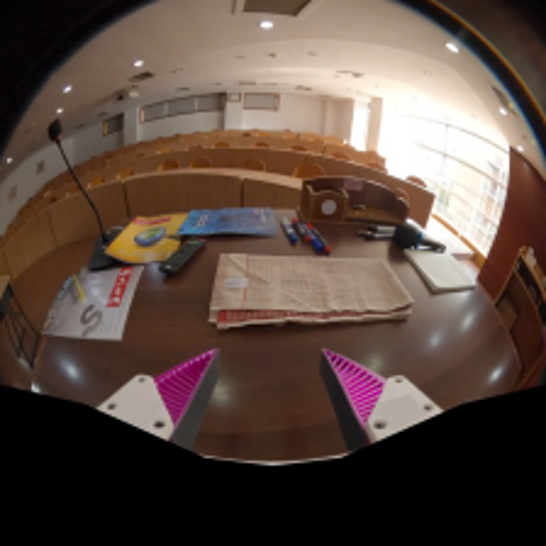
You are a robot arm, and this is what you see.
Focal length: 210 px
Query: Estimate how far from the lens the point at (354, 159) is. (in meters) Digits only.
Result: 3.25
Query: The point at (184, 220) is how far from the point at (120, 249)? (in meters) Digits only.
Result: 0.23
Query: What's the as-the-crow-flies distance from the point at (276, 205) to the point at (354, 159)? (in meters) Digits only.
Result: 2.53
